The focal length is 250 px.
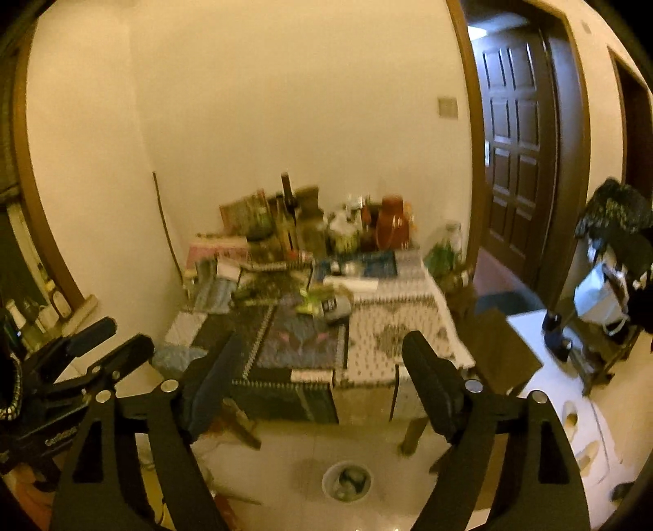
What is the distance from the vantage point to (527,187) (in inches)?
49.62

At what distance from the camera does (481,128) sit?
758mm

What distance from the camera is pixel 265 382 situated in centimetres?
47.8

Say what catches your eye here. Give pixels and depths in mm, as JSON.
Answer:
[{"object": "cloth-covered table", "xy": [383, 339], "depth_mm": 517}, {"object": "small white trash bin", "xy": [347, 480], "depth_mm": 728}, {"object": "crumpled grey wrapper", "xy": [336, 308], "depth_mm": 558}, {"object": "green packet", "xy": [314, 302], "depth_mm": 632}]

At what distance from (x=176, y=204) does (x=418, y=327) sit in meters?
1.223

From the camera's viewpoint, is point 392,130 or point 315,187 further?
point 392,130

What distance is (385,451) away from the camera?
33.18 inches

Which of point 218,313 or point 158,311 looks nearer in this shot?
point 218,313

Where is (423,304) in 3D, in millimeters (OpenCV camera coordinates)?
(262, 84, 586)

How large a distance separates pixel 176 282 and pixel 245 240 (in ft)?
2.107

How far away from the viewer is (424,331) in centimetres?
51.0

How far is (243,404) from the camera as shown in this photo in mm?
550

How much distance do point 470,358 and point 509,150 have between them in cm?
177.7

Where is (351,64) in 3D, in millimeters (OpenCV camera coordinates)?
(123, -785, 719)

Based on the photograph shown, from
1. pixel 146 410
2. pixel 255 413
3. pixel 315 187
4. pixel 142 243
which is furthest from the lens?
pixel 142 243

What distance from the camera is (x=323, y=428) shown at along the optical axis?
0.994 meters

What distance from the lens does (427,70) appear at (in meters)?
0.681

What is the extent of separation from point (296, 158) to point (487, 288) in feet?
5.242
